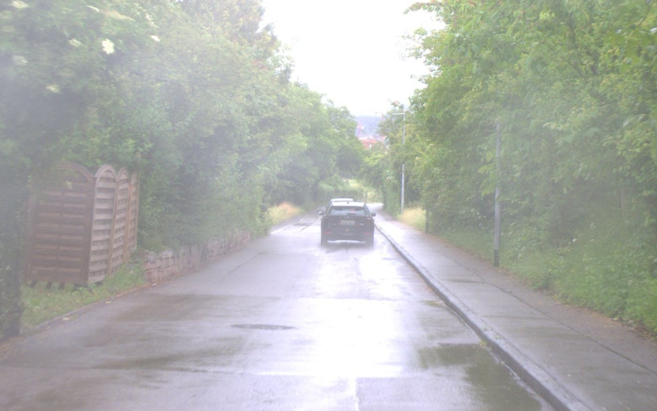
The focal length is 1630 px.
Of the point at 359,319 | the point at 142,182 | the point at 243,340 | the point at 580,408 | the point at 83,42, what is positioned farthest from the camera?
the point at 142,182

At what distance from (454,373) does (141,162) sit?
14554 mm

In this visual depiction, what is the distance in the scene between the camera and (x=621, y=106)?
19.0m

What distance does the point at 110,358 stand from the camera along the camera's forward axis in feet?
49.7

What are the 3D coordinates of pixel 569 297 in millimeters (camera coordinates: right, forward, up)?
(3385, 22756, -1286)

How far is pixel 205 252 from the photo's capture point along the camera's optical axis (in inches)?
1375

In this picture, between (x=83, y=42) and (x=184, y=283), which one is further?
(x=184, y=283)

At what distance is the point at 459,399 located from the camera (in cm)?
1297

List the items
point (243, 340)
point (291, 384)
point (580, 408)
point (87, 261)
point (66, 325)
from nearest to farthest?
point (580, 408)
point (291, 384)
point (243, 340)
point (66, 325)
point (87, 261)

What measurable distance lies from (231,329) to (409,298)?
312 inches

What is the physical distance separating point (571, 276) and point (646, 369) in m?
11.4

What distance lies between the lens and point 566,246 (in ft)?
89.6

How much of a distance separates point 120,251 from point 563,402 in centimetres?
1443

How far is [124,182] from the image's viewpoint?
25.6 metres

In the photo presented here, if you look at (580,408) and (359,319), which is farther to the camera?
(359,319)

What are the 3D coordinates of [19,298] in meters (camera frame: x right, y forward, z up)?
(-3.13, 16.53, -0.94)

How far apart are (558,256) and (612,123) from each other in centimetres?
726

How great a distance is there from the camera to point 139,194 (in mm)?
27709

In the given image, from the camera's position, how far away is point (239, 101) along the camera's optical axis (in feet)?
107

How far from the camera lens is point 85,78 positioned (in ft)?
50.2

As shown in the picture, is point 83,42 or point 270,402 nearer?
point 270,402

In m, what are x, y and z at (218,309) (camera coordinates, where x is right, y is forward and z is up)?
(-1.46, 21.65, -1.37)

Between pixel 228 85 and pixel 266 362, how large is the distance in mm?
16046
